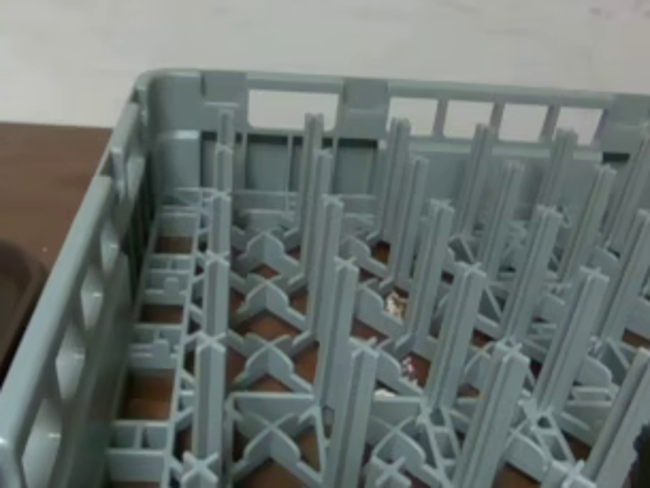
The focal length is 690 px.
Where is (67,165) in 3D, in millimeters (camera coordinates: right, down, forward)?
(-204, -62, 532)

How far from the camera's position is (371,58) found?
582 mm

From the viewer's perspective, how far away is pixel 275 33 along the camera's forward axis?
0.565 meters

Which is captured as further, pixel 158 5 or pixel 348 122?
pixel 158 5

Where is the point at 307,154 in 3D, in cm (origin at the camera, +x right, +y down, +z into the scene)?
(-0.8, -4.2, 32.2)

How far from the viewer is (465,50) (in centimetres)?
58.2

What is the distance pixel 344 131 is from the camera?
32.9cm

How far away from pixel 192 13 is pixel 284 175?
277 mm

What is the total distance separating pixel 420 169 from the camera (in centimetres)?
31.6

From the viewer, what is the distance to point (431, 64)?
1.925 feet

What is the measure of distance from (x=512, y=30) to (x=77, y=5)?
355mm

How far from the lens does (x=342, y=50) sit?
57.6 cm

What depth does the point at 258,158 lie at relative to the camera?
33.3 cm

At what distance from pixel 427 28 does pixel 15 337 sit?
1.311 ft

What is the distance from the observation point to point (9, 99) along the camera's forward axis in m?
0.579

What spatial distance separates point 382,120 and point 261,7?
27.5 cm

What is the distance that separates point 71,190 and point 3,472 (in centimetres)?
39.6

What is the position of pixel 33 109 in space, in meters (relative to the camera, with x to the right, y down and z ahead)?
(-0.255, -0.117, 0.585)

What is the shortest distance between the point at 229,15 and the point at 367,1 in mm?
113
